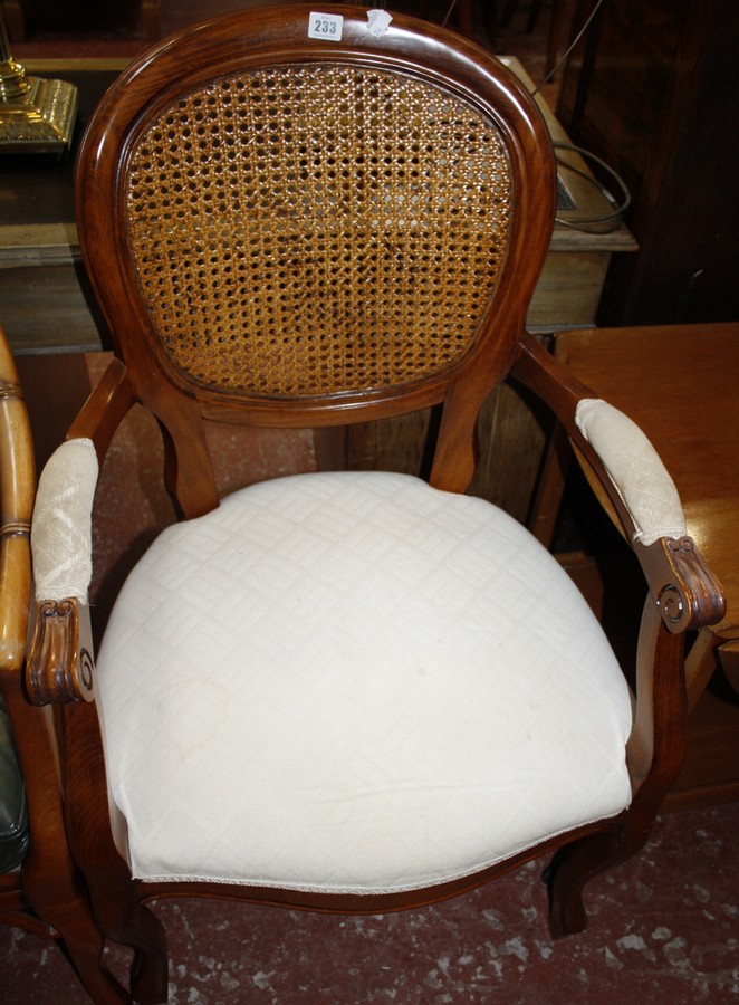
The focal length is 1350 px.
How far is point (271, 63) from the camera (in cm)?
128.8
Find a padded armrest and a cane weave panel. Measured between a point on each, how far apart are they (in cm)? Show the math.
Padded armrest: pixel (65, 523), depth ≈ 124.7 cm
Cane weave panel: pixel (317, 228), depth ≈ 139.1 cm
Offset across the image ≈ 37.8 cm
Depth offset = 139.1 - 124.7 = 14.4 cm
Straight-line distance = √(offset across the image² + depth offset²) = √(37.8² + 14.4²) = 40.4 cm
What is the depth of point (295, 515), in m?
1.498
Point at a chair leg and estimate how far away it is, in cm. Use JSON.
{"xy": [583, 871], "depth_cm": 154.2}
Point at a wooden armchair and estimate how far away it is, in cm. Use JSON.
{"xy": [336, 583], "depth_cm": 142.1}
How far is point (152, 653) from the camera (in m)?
1.369
